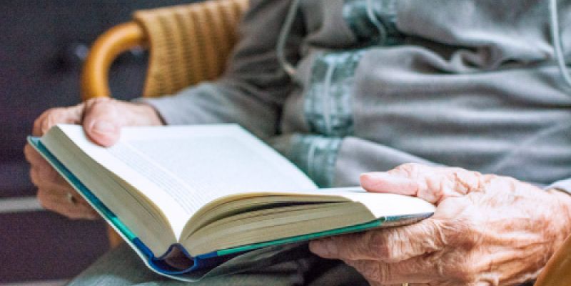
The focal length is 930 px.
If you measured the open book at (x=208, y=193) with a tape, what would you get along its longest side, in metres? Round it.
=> I'd say 0.27 metres.
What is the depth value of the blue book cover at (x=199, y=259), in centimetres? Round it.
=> Depth: 59 centimetres.
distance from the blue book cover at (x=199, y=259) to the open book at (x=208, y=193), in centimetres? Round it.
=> About 6 centimetres apart.
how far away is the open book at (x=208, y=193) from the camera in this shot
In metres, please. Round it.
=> The camera is 0.63 metres from the open book at (x=208, y=193).
